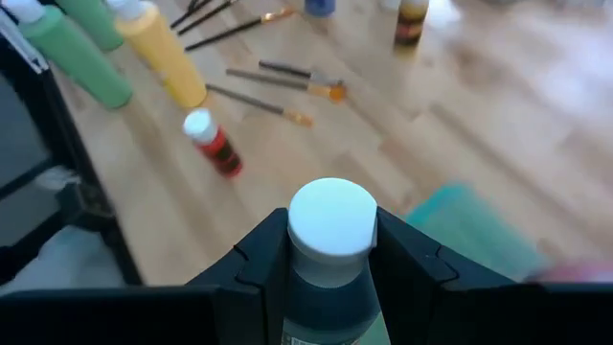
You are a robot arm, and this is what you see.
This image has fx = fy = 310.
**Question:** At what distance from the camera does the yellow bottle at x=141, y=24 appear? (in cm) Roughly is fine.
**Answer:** Approximately 32 centimeters.

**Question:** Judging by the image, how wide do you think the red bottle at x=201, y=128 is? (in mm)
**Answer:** Approximately 28 millimeters.

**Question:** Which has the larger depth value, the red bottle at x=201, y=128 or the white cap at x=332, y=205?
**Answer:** The red bottle.

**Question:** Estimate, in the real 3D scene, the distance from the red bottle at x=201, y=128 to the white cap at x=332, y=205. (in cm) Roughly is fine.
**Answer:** Approximately 24 centimeters.

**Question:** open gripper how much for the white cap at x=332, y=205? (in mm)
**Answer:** Approximately 24 millimeters.

